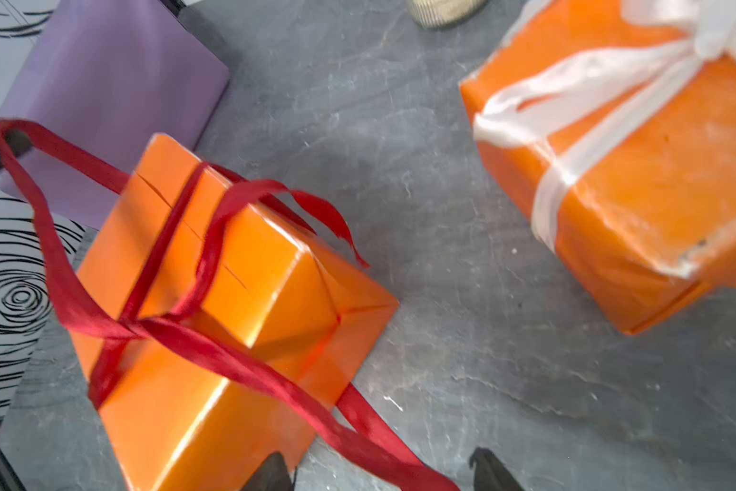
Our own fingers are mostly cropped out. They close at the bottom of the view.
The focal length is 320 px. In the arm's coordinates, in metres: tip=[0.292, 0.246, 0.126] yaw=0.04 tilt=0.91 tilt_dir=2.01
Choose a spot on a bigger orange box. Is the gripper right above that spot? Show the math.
Bigger orange box: at (170, 409)
Going straight down, the gripper lands at: (465, 438)
Offset right in the picture ~ -0.114 m
Offset up in the picture ~ 0.015 m
Picture right, in the arm's axes = (cos(yaw), sin(yaw)) = (cos(0.04), sin(0.04)) = (0.999, 0.040)
Picture up, in the arm's axes = (-sin(yaw), cos(yaw)) = (-0.040, 0.999)
Move = offset right * picture right + offset up * picture up = -0.114 * (0.999, 0.040) + 0.015 * (-0.040, 0.999) = (-0.114, 0.010) m
Target = tip + move = (0.292, 0.246) + (-0.114, 0.010) = (0.178, 0.256) m
Distance to move = sqrt((-0.114)**2 + 0.010**2) = 0.114 m
Lined up (within 0.02 m)? 0.114 >= 0.02, so no
